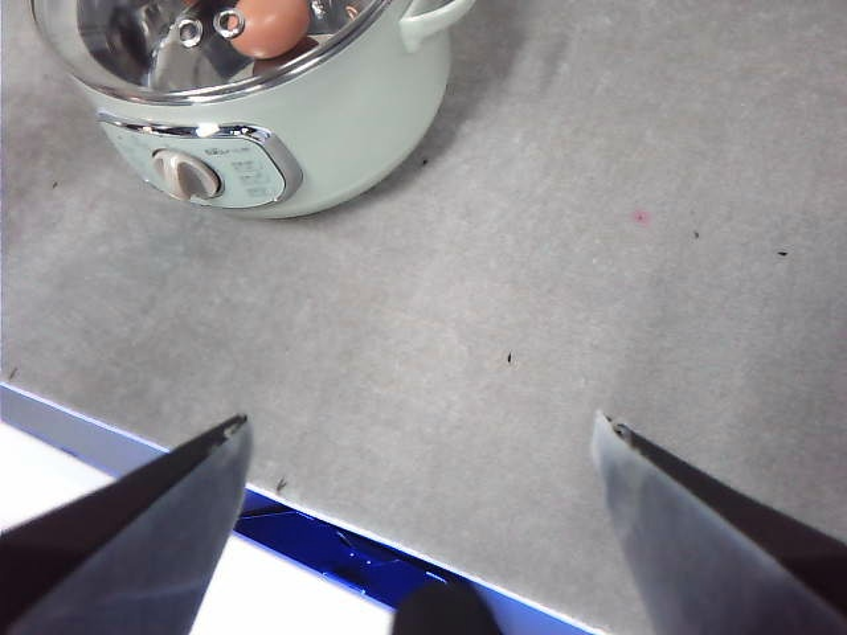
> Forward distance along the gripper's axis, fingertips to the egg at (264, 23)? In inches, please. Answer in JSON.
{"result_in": 12.1}
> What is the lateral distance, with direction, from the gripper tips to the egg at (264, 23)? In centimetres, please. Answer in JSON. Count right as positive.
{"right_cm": -10.7}
